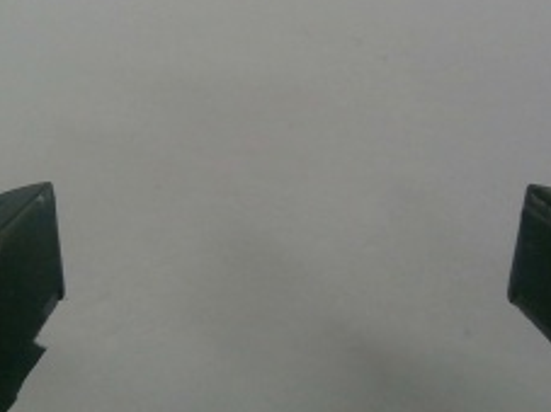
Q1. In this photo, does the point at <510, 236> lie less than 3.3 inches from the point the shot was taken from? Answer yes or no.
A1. No

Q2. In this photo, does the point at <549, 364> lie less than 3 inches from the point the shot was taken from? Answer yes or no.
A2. No

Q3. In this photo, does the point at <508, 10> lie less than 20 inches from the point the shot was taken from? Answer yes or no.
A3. Yes

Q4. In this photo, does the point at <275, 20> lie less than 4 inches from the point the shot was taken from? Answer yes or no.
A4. No

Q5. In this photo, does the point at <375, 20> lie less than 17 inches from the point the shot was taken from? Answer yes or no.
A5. Yes

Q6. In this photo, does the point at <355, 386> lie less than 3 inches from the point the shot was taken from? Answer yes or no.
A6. No

